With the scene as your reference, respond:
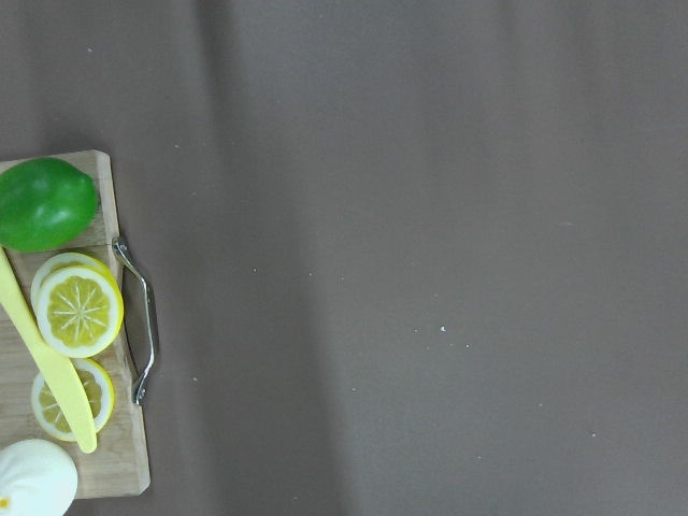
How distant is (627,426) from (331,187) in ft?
0.838

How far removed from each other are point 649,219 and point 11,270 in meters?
0.427

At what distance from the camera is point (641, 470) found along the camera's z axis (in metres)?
0.333

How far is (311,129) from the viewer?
339 mm

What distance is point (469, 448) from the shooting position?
13.40 inches

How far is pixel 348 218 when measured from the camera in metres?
0.340

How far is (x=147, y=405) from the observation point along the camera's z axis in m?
0.355

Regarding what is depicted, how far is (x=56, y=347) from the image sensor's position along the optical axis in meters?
0.324

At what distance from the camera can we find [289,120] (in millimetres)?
340

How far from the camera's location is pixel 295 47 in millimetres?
338

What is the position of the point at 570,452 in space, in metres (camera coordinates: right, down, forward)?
(0.152, 0.132, 0.335)

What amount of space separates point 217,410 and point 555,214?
10.56 inches

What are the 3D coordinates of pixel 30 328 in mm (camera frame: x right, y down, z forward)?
(-211, 48, 332)

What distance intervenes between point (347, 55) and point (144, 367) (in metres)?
0.258

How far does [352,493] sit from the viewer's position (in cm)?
34.7

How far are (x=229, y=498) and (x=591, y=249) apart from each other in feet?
0.996

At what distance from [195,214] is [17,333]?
0.147 meters

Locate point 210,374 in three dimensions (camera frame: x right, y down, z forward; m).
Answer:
(-0.095, 0.084, 0.351)

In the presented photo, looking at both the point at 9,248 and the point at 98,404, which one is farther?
the point at 98,404

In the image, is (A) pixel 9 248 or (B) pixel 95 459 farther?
(B) pixel 95 459
